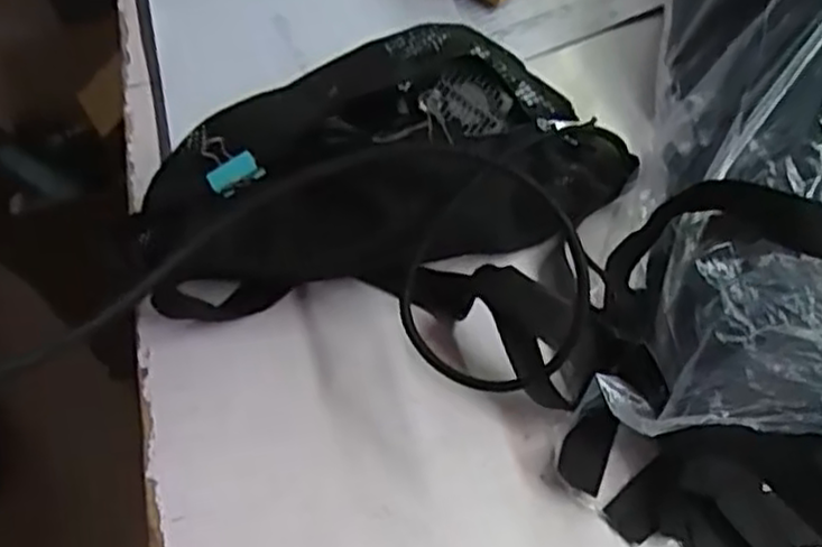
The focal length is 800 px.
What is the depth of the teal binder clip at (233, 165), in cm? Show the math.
Edges: (221, 137), (221, 196)
Real size ≈ 3.0 cm
Apparent size = 196 - 137 = 59 px
Depth = focal length · real size / apparent size = 800 · 3.0 / 59 = 40.7 cm
